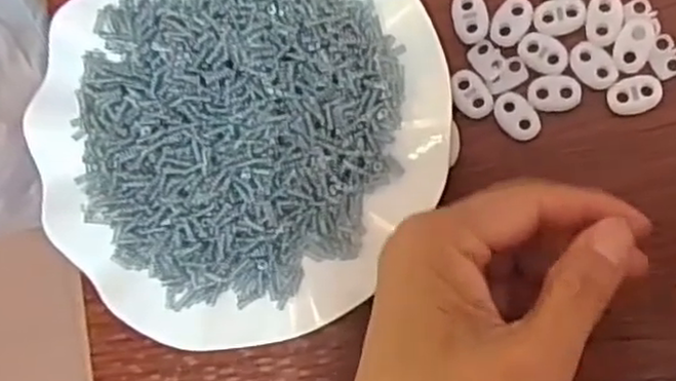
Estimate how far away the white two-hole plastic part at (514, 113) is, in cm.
31.5
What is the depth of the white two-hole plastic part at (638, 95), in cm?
30.9
